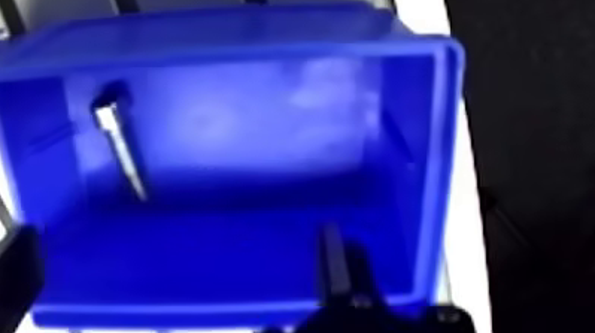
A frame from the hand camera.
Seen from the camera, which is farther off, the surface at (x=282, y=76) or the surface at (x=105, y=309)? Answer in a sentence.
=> It's the surface at (x=282, y=76).
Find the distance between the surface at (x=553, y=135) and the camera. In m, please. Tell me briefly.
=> 1.271 m, roughly.
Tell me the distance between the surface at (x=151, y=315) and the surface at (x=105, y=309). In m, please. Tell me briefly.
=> ~0.018 m
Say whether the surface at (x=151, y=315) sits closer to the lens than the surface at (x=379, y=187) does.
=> Yes
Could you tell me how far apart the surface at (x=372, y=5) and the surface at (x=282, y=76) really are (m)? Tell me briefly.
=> Looks like 0.047 m.
